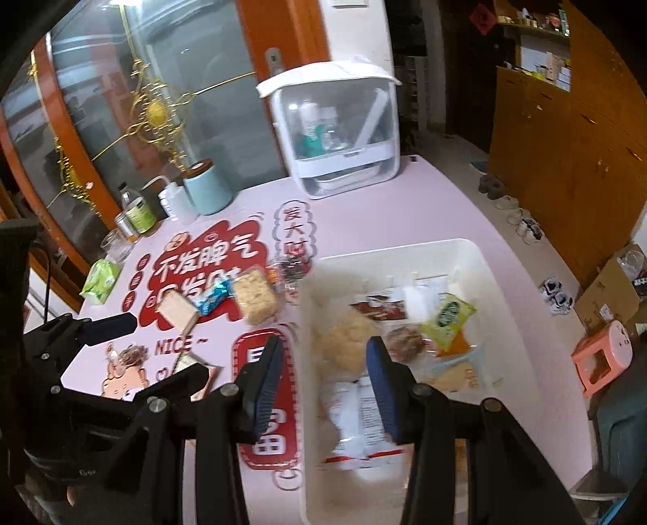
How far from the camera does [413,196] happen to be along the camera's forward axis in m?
0.514

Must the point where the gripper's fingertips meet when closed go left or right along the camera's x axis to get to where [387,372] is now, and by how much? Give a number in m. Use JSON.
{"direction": "right", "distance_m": 0.025}

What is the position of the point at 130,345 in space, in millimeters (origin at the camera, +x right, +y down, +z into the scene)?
(-402, 141, 385)

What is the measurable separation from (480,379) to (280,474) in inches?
10.65

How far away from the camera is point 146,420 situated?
6.2 cm

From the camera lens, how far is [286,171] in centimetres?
69.8

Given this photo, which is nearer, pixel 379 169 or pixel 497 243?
pixel 497 243

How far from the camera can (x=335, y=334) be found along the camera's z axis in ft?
1.000

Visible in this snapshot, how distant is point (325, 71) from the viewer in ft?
1.177

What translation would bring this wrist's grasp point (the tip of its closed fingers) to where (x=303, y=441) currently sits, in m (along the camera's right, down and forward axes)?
(-0.020, 0.110, 0.058)

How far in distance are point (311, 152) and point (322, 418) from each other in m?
0.495

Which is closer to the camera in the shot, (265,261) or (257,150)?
(265,261)

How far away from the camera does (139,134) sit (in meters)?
0.472

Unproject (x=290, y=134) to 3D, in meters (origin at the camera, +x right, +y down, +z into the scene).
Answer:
(-0.066, -0.285, 0.429)

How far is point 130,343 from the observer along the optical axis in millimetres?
389

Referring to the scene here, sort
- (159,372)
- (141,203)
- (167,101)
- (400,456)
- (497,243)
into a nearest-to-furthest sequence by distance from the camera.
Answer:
1. (400,456)
2. (159,372)
3. (497,243)
4. (167,101)
5. (141,203)

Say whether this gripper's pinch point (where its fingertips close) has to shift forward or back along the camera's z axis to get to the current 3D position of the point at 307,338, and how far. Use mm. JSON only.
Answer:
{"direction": "forward", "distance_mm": 147}

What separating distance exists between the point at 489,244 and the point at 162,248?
77.4 cm

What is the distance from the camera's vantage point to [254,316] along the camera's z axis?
0.360 meters

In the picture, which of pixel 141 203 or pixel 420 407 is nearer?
pixel 420 407

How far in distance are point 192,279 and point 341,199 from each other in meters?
0.373

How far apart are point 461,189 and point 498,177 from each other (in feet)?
1.243

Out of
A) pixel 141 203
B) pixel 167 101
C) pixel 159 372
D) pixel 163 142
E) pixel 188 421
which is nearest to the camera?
pixel 188 421

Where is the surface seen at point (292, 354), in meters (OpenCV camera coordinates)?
(-0.044, 0.108, 0.336)

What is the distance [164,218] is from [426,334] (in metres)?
0.811

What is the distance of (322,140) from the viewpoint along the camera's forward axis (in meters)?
0.473

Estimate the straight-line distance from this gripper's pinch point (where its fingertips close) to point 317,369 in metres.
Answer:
0.164
